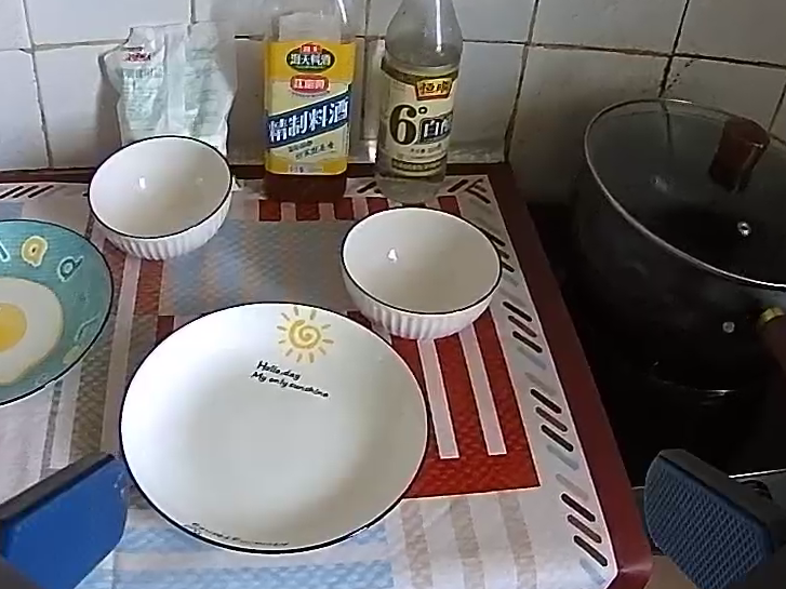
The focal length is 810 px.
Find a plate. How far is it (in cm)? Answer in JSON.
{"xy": [270, 426], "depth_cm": 53.8}
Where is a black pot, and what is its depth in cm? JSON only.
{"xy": [715, 245], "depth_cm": 57.1}
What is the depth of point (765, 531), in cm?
9.3
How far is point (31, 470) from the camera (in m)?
0.49
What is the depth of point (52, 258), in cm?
61.9
